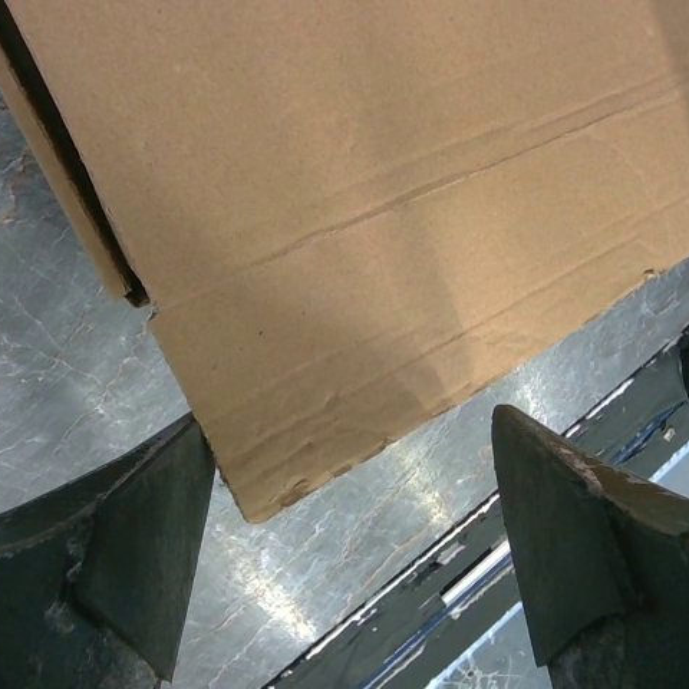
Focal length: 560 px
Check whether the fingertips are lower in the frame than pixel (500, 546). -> no
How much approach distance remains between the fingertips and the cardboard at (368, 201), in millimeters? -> 31 mm
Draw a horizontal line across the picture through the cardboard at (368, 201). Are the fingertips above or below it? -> below
